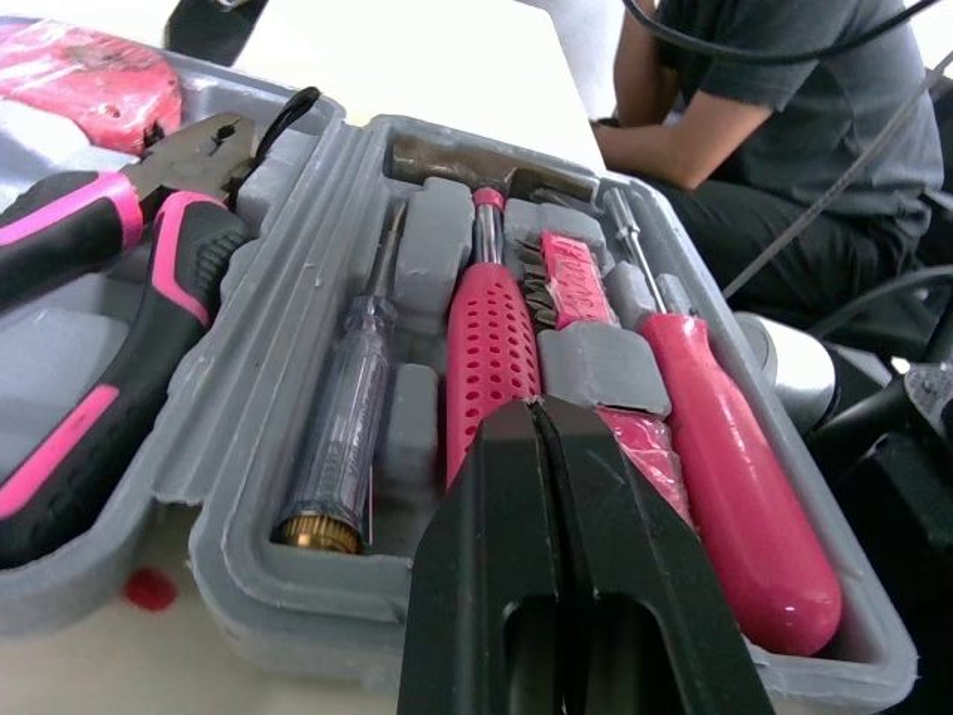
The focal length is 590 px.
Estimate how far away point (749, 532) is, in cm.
10.9
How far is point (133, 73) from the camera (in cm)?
17.2
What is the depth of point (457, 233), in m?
0.171
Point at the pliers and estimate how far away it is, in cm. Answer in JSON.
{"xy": [78, 219], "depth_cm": 12.0}
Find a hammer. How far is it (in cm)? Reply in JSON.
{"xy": [419, 157], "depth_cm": 20.2}
